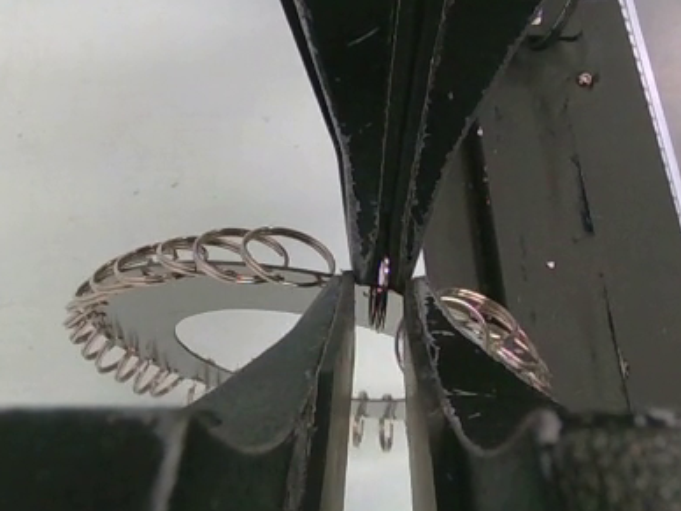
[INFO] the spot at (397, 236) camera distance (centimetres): 14
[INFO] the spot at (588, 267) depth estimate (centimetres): 39
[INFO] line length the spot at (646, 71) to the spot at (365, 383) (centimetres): 28
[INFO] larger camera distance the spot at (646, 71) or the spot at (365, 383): spot at (646, 71)
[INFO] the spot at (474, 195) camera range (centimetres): 40
